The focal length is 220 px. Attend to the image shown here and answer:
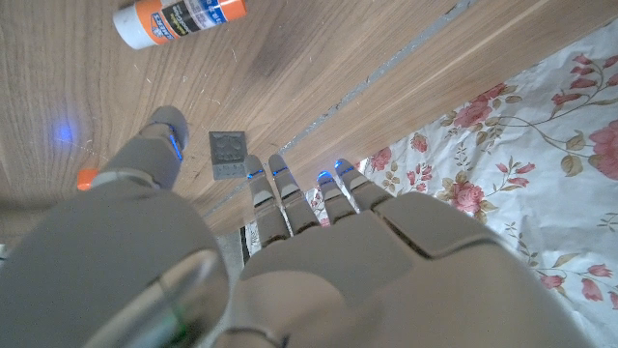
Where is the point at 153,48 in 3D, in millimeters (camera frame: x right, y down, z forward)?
(-142, -113, 204)

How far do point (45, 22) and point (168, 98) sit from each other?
10.0cm

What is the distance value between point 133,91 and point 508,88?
1.957ft

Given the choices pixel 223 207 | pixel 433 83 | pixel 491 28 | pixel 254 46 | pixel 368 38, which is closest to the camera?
pixel 254 46

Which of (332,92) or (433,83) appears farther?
(433,83)

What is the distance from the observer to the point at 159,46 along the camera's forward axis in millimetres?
203

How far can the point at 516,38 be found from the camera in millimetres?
311

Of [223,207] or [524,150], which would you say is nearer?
[524,150]

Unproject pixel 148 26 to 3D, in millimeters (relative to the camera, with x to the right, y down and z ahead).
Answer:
(-118, -106, 164)

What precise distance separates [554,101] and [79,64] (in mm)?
632

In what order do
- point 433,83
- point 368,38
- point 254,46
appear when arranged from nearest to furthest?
point 254,46 → point 368,38 → point 433,83

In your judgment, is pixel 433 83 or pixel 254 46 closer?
pixel 254 46

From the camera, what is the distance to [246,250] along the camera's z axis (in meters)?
1.029

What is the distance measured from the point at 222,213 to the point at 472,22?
72.9 cm

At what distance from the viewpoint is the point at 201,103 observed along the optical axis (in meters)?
0.278

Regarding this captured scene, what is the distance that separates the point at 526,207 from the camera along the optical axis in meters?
0.356

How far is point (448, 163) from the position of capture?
448mm

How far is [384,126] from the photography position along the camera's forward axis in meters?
0.456

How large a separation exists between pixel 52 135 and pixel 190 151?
153 millimetres

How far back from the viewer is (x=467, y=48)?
1.007 feet

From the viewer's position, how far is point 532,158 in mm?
354

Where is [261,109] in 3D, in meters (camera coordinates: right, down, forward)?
(-0.063, -0.093, 0.315)

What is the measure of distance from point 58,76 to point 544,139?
63.5 centimetres
